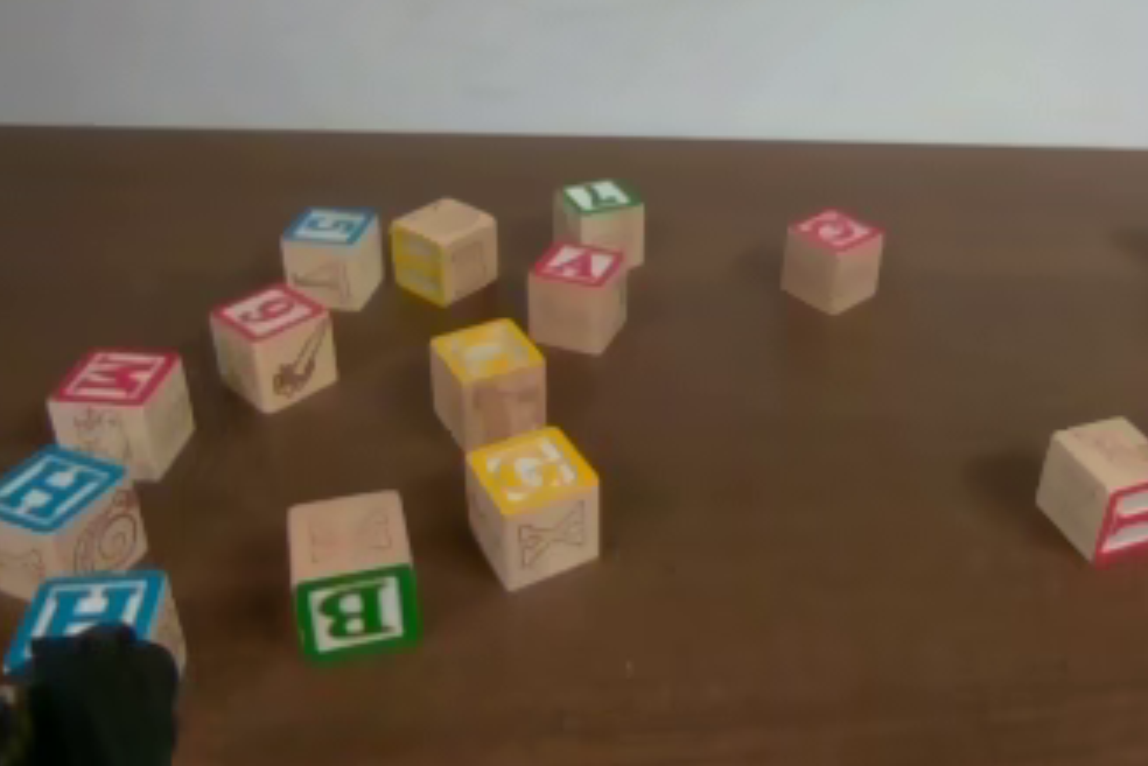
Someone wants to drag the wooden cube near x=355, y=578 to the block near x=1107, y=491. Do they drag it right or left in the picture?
right

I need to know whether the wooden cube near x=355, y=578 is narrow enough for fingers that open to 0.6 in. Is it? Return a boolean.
false

